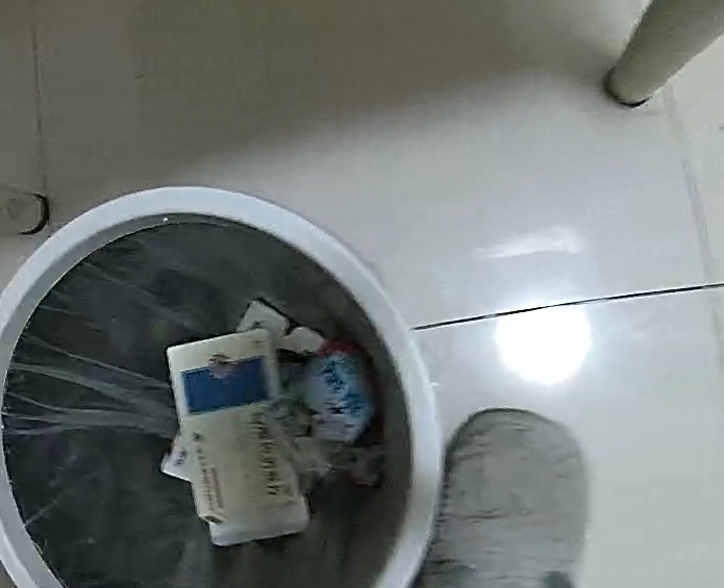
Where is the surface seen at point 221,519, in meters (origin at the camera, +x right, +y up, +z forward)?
(-0.093, -0.146, 0.396)

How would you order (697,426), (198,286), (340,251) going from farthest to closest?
(697,426), (198,286), (340,251)

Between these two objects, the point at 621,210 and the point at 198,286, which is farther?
the point at 621,210

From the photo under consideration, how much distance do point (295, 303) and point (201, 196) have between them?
17.5 centimetres

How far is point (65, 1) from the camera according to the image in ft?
1.925

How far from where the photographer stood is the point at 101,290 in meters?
0.332

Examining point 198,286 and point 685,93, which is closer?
point 198,286

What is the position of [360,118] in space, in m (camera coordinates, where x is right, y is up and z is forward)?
(0.000, 0.151, 0.535)

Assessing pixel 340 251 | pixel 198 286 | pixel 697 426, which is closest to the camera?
pixel 340 251

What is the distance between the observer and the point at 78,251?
0.290 meters

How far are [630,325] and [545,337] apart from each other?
0.074 m

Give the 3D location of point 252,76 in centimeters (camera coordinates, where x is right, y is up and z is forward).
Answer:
(-9.4, 19.9, 55.0)

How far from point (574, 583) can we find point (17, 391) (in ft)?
1.459

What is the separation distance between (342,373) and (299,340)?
0.051 meters

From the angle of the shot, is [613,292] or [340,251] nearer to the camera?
[340,251]

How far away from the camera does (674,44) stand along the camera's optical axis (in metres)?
0.379

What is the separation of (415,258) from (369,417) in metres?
0.160

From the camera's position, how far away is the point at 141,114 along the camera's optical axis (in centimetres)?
56.1

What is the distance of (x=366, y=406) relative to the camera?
408 mm

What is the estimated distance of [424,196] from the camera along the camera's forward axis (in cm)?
52.3

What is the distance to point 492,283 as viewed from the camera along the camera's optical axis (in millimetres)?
512

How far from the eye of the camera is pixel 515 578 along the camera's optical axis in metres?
0.454

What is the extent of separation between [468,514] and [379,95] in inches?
13.87
